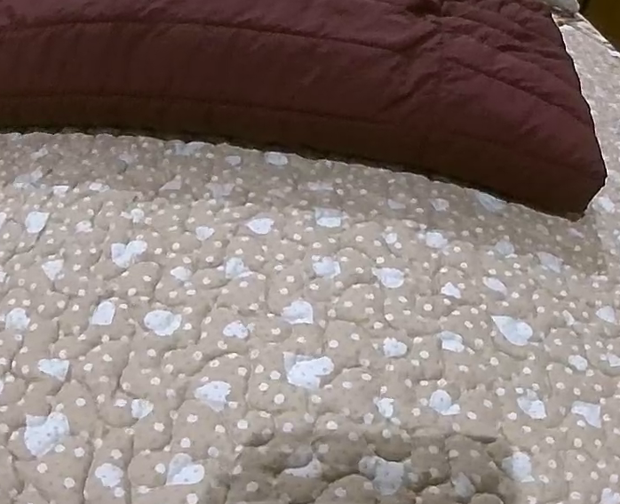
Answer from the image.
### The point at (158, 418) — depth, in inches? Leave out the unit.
6.7

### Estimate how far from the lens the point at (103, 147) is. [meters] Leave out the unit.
0.304

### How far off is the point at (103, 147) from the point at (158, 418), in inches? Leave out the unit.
7.5

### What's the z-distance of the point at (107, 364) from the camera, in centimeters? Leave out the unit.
18.5

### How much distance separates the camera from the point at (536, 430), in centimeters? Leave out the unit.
18.2

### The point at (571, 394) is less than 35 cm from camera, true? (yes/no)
yes

